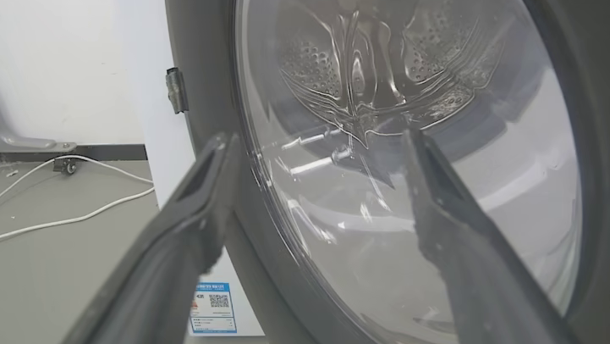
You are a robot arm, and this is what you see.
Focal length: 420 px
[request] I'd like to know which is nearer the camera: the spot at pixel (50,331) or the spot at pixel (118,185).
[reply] spot at pixel (50,331)
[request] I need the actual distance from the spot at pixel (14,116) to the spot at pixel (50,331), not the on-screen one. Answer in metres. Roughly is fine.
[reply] 0.69
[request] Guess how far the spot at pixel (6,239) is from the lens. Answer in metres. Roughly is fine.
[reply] 0.97
